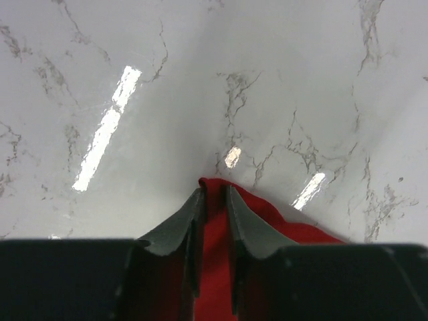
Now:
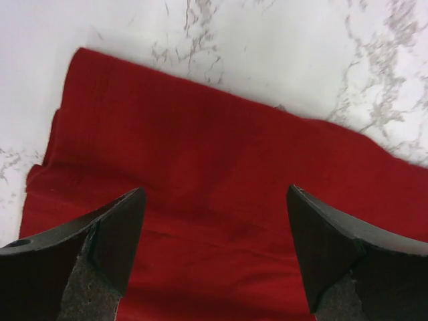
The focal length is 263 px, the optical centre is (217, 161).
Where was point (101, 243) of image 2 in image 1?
on the gripper
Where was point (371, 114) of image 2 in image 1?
out of view
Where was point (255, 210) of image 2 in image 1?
out of view
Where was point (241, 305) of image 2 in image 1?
out of view
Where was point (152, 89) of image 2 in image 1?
out of view
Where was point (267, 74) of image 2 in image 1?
out of view
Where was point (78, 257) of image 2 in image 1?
on the gripper
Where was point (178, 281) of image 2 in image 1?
out of view
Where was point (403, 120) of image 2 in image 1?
out of view
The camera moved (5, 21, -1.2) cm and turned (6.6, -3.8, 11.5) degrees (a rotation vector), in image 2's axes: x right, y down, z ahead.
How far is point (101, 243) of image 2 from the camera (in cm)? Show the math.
In image 1: it moves with the camera, so can't triangulate
Estimated depth ≈ 9.4 cm
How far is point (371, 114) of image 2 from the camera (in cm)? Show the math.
In image 1: out of view, so can't triangulate
Estimated depth ≈ 22.2 cm
